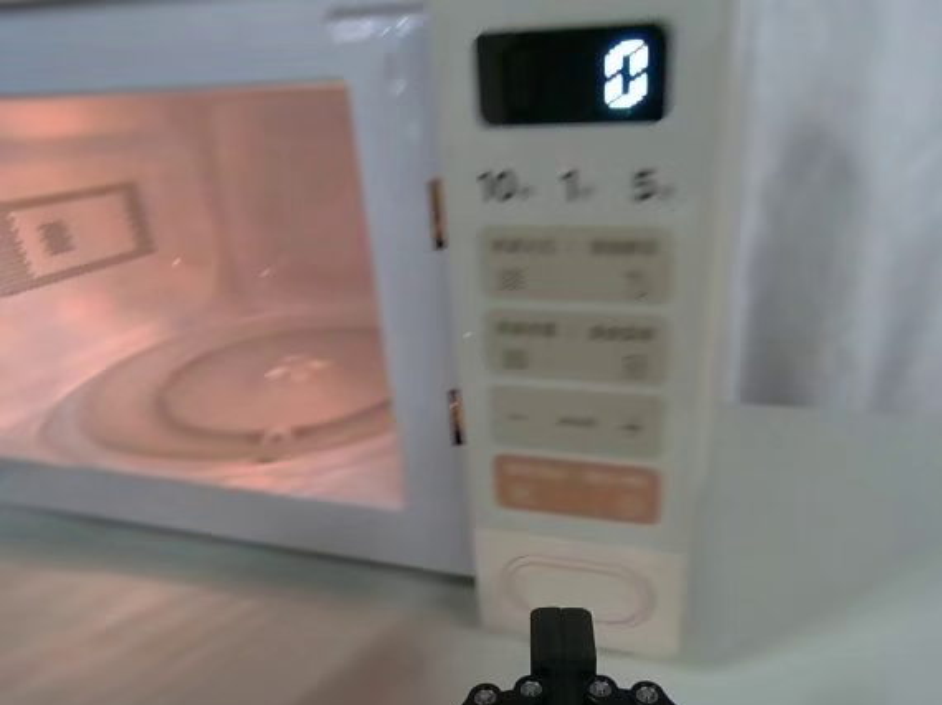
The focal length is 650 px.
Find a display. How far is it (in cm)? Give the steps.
Pixel: (582, 75)
Opposite edges: (479, 80), (664, 71)
Size in the image = sqrt((664 - 479)**2 + (80 - 71)**2) = 185 px
Physical size ~ 5.0 cm
Distance = focal length * physical size / size in the image = 650 * 5.0 / 185 = 17.6 cm
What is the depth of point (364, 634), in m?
0.287
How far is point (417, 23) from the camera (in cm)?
17.6
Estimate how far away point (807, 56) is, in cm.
44.7
